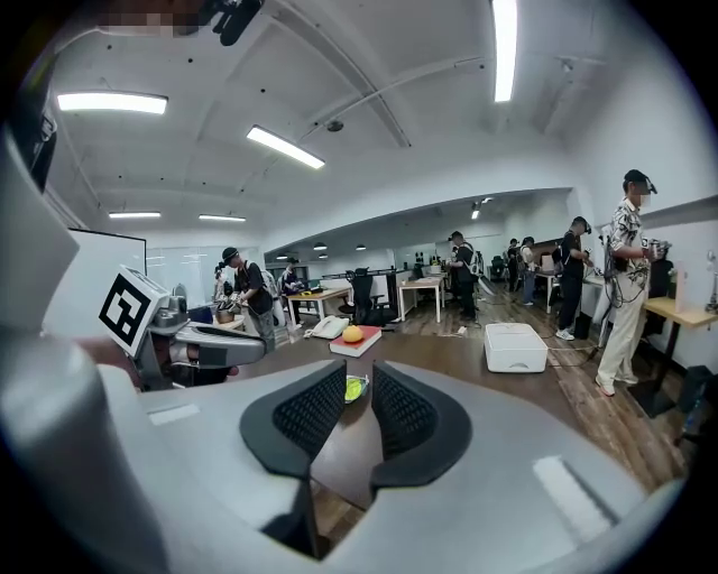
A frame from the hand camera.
Quick one: the spot at <346, 264> nearer the lens than the spot at <359, 173>? Write 1 for yes and 0 for no.
0
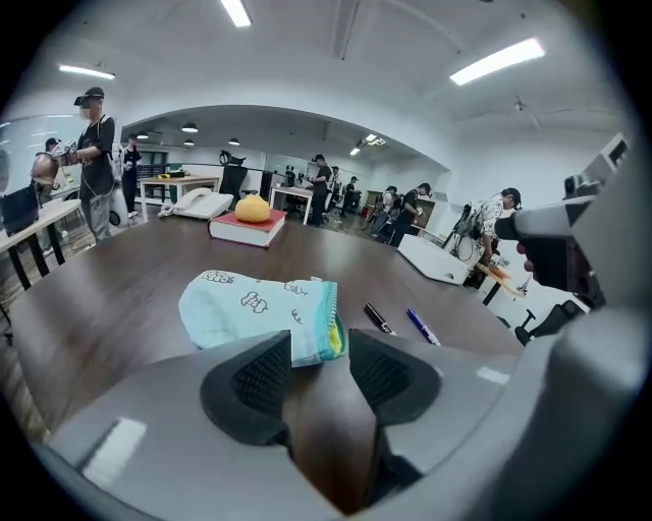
Quick one: the spot at <429, 134> nearer the lens than the spot at <370, 178>? Write 1 for yes and 0 for no.
1
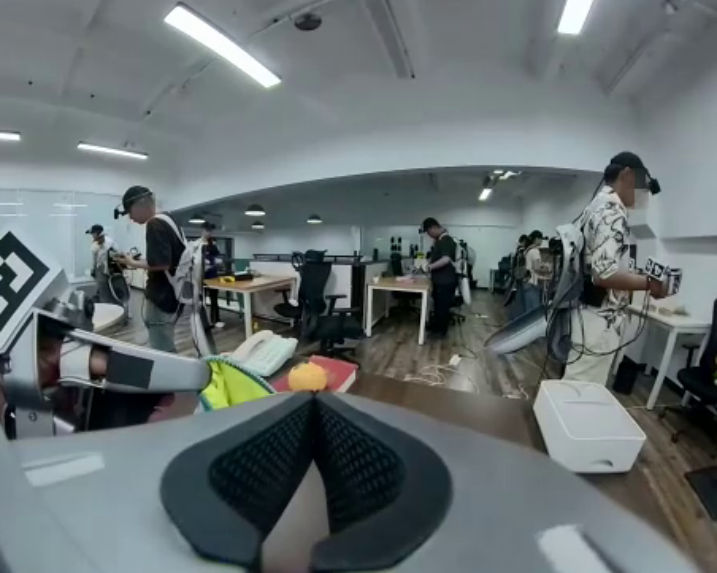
Quick one: the spot at <227, 226> nearer the lens than the spot at <262, 316>? Write 1 for yes and 0 for no.
0
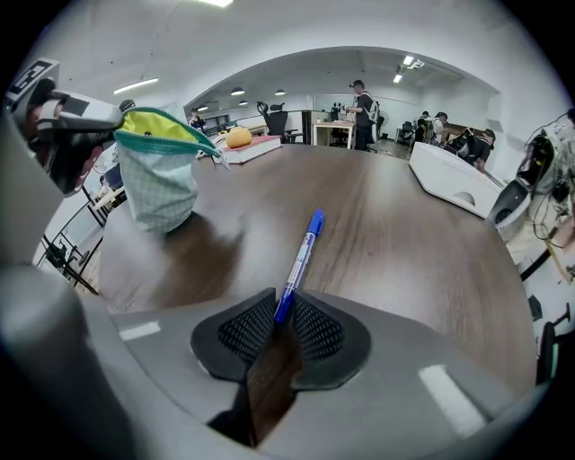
Quick one: the spot at <409, 203> nearer the lens than the spot at <287, 334>? Write 1 for yes and 0 for no.
0
